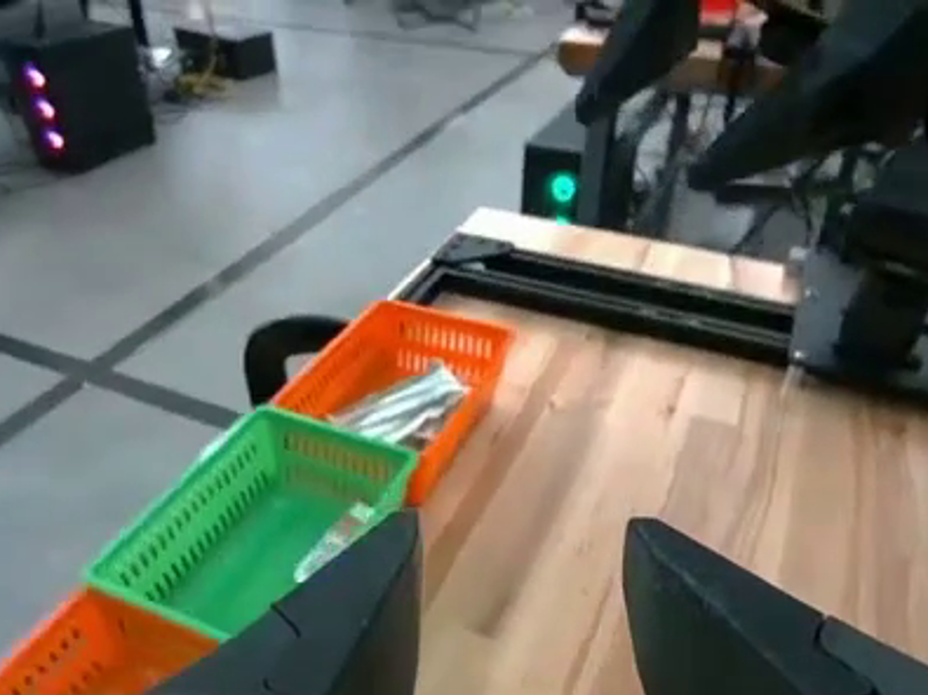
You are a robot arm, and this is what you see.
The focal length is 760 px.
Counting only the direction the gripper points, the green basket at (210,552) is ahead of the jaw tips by 0.294 m.
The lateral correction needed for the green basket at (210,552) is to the left.
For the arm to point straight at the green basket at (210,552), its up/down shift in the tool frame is 0.163 m down.
